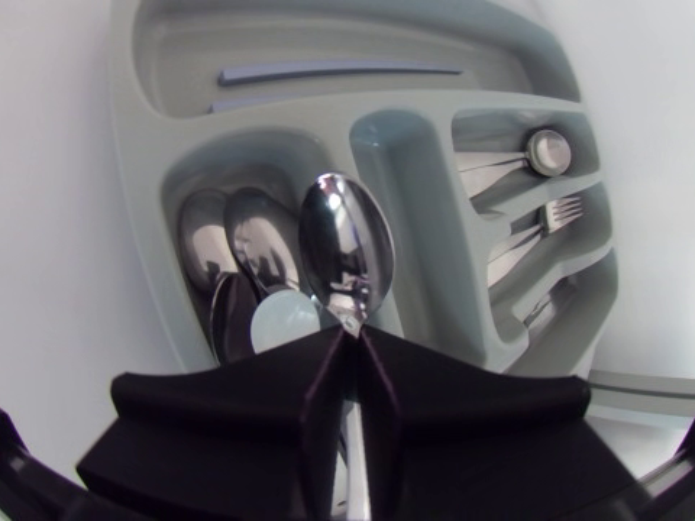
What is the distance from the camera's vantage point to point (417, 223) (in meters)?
0.143

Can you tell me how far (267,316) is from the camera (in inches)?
4.28

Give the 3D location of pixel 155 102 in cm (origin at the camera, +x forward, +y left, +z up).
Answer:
(10.8, 8.0, 6.4)

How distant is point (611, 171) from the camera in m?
0.404

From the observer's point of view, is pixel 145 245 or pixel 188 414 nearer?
pixel 188 414

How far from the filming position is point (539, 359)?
208 mm

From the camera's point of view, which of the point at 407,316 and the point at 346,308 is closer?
the point at 346,308

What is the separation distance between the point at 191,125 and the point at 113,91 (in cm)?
3.2

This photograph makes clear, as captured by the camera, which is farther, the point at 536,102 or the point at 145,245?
the point at 536,102

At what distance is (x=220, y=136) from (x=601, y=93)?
22.11 inches

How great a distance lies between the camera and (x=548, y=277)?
0.725ft

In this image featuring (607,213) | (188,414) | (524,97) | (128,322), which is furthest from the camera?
(607,213)

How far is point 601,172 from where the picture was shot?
0.232m

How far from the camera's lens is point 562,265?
0.228 metres

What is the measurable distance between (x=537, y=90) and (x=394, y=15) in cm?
18.2

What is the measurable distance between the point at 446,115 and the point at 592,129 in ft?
0.727

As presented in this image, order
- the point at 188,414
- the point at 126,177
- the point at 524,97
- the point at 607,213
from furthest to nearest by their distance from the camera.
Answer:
the point at 607,213 → the point at 524,97 → the point at 126,177 → the point at 188,414

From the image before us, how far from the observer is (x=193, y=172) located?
0.332 ft

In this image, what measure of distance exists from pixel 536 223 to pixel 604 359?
56.5cm

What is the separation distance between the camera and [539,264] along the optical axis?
0.232 metres

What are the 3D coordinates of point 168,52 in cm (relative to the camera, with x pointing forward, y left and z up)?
(10.8, 8.0, 9.0)

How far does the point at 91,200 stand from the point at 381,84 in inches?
6.21

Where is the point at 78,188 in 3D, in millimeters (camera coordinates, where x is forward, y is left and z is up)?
(94, 104, 26)
